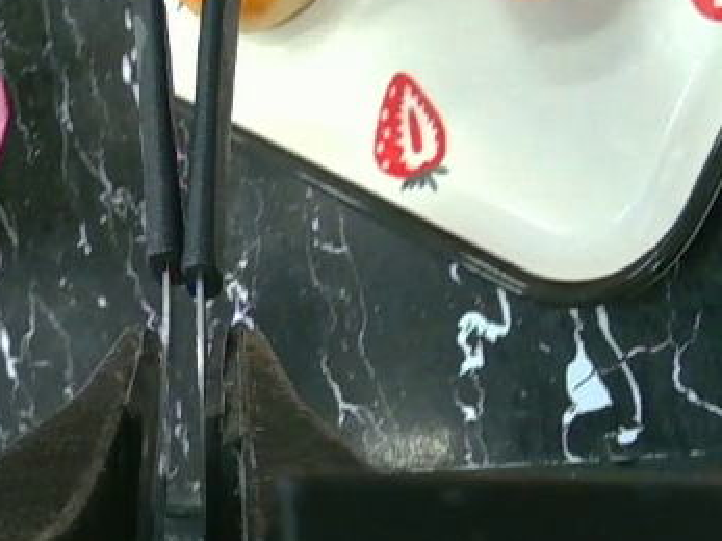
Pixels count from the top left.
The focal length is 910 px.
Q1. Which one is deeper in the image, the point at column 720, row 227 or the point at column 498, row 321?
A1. point at column 498, row 321

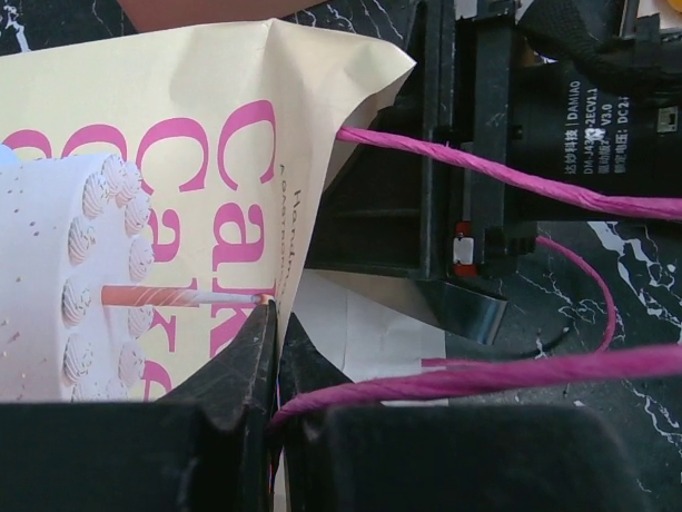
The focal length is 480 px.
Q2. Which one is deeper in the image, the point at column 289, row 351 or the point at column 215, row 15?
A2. point at column 215, row 15

